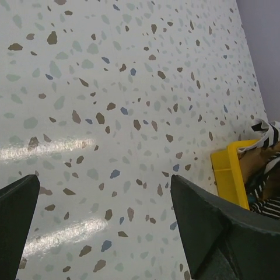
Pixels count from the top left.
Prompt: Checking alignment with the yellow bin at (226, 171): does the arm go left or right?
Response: Right.

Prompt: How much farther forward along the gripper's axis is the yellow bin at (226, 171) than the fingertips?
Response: Roughly 17 centimetres.

